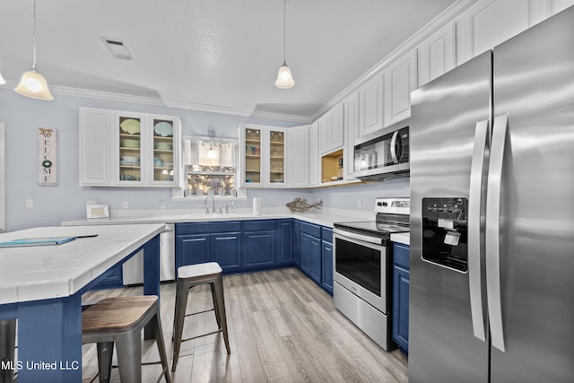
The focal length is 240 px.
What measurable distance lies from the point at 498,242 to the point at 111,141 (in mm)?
4121

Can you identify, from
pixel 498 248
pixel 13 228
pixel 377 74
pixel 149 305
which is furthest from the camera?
pixel 13 228

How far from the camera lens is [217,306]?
177cm

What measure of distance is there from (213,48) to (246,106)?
1543mm

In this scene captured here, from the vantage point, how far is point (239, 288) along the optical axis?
3.02 meters

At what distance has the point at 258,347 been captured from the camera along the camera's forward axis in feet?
6.14

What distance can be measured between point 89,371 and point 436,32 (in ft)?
11.6

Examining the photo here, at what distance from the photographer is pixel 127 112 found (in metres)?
3.38

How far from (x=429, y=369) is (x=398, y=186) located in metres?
1.74

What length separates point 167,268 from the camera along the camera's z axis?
3225mm

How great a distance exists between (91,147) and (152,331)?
2.63 meters

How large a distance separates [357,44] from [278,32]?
798 millimetres

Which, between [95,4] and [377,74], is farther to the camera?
[377,74]

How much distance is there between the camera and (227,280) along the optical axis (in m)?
3.29

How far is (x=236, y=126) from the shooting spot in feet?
13.8

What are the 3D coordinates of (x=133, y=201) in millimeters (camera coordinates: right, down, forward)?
(-2312, 148, 3643)

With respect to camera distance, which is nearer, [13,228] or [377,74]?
[377,74]

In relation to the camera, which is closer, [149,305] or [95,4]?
[149,305]

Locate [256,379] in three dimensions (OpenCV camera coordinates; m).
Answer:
(-0.19, 1.21, 1.55)

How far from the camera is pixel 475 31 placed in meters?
1.61

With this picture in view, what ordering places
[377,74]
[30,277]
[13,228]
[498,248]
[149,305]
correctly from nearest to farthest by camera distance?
[30,277] → [498,248] → [149,305] → [377,74] → [13,228]

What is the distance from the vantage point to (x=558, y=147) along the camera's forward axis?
0.82m

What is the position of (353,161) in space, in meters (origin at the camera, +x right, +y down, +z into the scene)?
(0.78, -0.35, 2.82)
